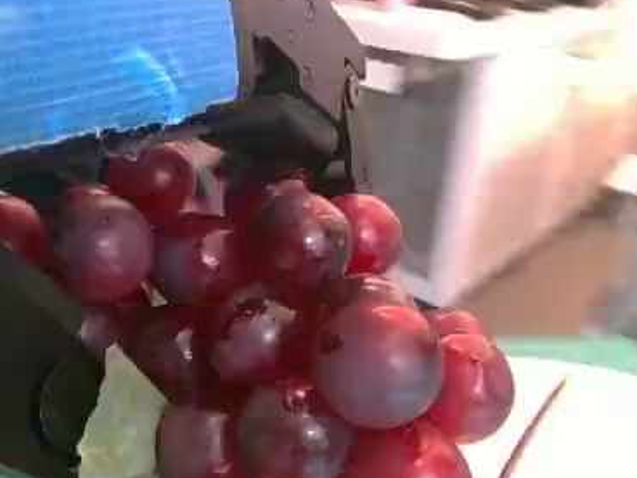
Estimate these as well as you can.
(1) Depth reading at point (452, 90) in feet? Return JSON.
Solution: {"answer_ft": 6.4}
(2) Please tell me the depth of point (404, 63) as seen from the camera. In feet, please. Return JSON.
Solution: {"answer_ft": 6.2}
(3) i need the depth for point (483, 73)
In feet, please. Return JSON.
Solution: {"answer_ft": 6.2}
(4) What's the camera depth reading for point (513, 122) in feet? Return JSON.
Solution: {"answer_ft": 6.9}
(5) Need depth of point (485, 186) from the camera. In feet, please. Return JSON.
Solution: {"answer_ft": 7.0}
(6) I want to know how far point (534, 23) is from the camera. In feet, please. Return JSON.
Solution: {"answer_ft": 6.7}
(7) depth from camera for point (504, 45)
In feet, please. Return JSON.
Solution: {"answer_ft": 6.2}
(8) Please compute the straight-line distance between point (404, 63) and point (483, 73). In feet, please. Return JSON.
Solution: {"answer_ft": 0.7}
